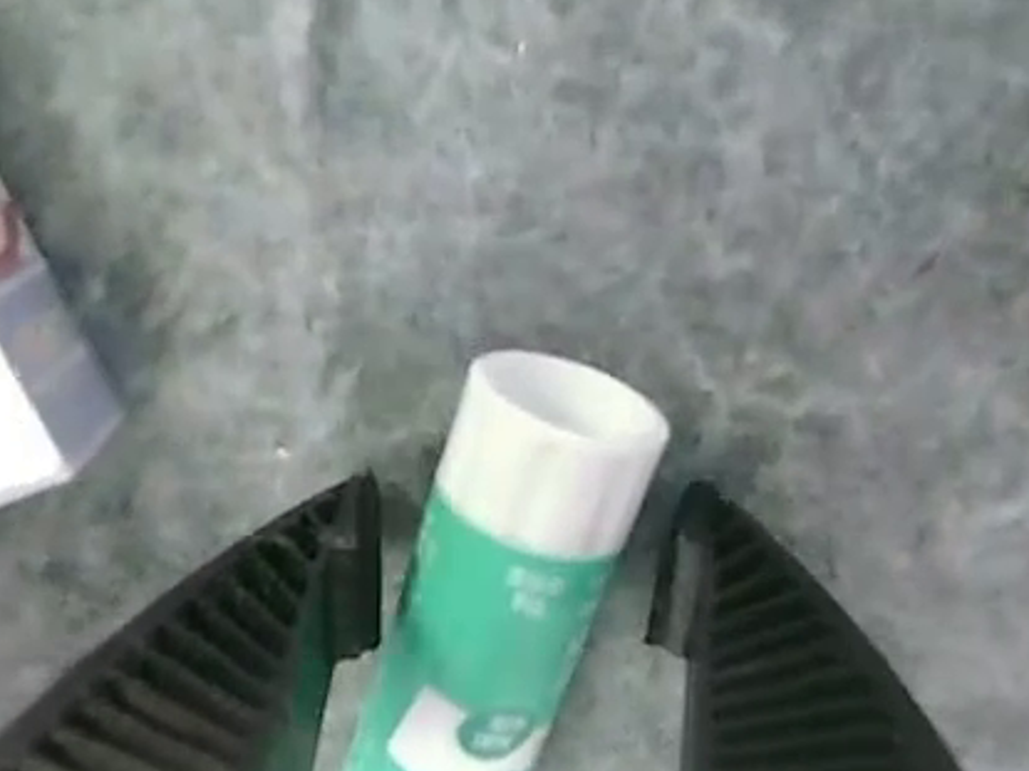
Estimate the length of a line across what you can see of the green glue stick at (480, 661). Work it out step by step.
Real size ≈ 2.0 cm
Endpoints: (388, 631), (565, 689)
Size in pixels = sqrt((565 - 388)^2 + (689 - 631)^2) = 186 px
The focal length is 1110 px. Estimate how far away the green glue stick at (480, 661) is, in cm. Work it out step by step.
Distance from the camera = focal length * real size / size in pixels = 1110 * 2.0 / 186 = 11.9 cm
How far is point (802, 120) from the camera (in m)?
0.113
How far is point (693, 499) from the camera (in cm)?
12.2
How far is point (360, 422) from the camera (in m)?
0.122
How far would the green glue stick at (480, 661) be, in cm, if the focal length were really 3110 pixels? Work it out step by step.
Distance from the camera = focal length * real size / size in pixels = 3110 * 2.0 / 186 = 33.4 cm
